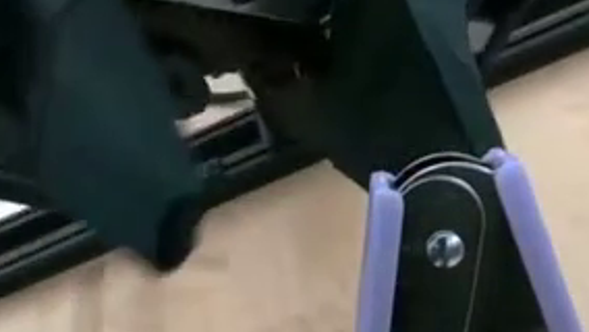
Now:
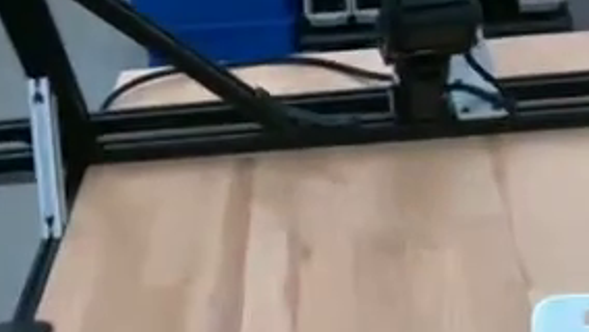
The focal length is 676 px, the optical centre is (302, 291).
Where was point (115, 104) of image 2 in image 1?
out of view
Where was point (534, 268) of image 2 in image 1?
hidden
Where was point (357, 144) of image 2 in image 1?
[234, 198]
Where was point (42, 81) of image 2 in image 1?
out of view
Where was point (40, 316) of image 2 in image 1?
out of view
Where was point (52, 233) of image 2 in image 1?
out of view
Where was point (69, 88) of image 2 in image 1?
out of view
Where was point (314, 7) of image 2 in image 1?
hidden
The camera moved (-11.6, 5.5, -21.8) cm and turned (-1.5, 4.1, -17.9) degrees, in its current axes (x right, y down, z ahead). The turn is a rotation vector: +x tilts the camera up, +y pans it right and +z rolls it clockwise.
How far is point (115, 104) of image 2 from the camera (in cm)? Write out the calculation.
In image 1: out of view, so can't triangulate
Depth ~ 78.0 cm
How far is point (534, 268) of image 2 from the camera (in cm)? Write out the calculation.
In image 1: hidden, so can't triangulate
Depth ~ 56.4 cm
